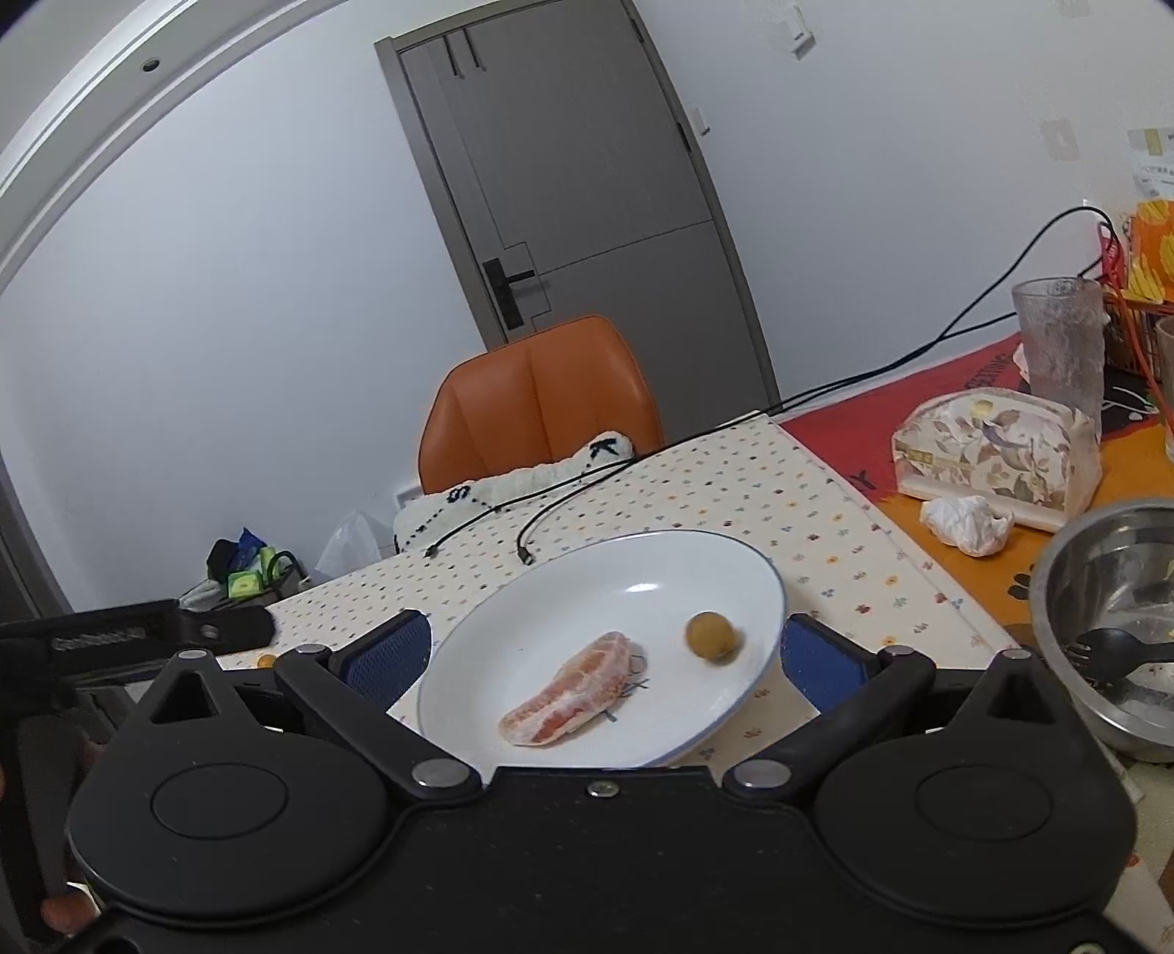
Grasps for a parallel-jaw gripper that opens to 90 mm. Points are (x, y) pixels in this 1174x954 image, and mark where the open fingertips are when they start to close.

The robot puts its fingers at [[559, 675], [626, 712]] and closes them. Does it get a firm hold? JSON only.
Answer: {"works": true}

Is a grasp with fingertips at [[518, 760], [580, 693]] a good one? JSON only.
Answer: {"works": false, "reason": "finger_hits_object"}

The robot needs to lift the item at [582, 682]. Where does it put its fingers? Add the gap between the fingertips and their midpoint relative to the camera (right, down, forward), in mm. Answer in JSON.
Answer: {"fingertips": [[537, 682], [617, 734]], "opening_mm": 75, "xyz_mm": [-16, 118, 274]}

